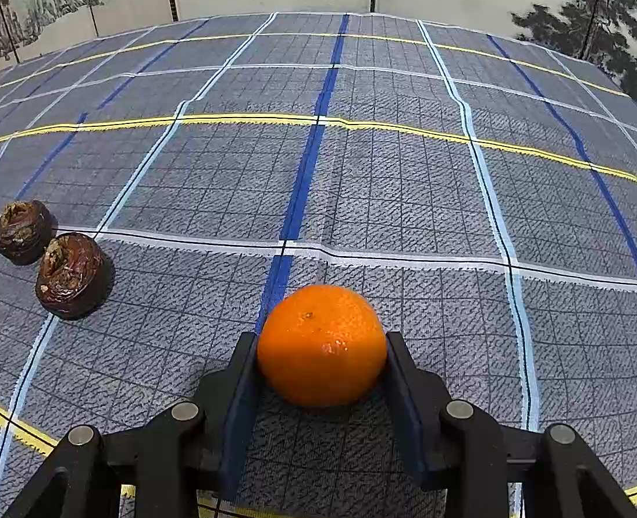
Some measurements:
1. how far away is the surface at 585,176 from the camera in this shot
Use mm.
It's 197mm away.
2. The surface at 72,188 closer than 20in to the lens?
Yes.
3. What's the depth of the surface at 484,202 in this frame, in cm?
I'd say 18cm.
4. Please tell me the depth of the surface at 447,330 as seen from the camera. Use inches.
5in, roughly.
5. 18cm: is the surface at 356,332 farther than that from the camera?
No.
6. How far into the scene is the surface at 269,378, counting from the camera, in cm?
10cm.
